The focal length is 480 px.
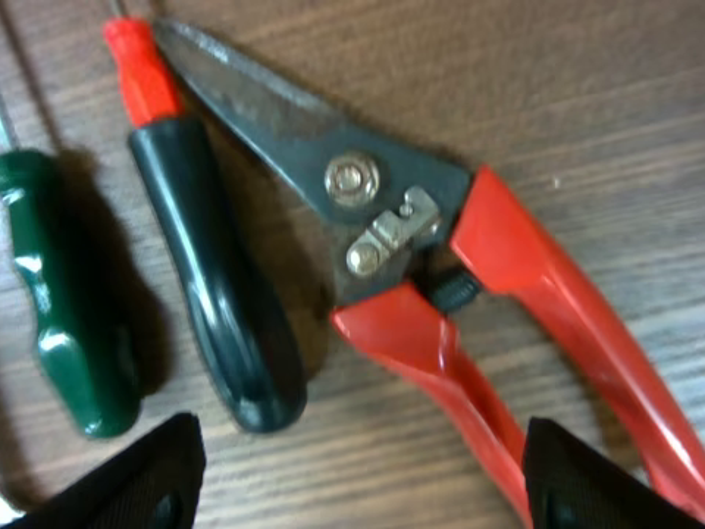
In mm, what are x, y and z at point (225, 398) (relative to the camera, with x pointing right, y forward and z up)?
(-29, 110, -31)

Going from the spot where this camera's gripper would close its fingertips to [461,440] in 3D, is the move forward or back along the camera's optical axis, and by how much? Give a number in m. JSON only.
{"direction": "forward", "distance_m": 0.032}

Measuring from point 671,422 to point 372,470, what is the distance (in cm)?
7.4

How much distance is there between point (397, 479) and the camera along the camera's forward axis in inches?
5.16

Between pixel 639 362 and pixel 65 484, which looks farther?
pixel 65 484

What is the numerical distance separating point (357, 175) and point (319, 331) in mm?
42

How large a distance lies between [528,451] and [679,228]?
6.7 centimetres

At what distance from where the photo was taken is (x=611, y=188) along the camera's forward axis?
0.112 metres

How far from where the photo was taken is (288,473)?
13.4 centimetres

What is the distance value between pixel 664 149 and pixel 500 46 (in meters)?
0.046

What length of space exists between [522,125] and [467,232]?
0.030 metres

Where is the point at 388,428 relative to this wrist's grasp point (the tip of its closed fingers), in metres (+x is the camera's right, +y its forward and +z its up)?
(0.008, 0.034, -0.010)

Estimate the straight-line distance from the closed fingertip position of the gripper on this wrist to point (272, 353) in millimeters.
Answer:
27

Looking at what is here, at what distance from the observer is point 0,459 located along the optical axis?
0.463ft

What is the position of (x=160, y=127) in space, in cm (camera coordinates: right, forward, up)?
(-4.0, 10.0, 2.9)

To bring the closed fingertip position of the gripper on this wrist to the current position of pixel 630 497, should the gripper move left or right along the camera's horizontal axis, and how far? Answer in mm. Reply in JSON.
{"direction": "right", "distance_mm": 35}

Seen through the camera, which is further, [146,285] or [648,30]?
[146,285]

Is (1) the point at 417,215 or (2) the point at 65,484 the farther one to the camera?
(2) the point at 65,484

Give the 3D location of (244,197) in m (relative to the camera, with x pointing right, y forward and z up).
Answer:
(-0.027, 0.121, 0.017)

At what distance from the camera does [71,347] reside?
4.48 inches

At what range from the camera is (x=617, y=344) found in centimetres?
10.4

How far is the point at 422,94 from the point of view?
112 mm

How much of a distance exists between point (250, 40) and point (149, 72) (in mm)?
26

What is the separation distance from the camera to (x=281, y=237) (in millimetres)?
121

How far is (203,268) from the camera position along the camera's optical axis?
0.102 metres
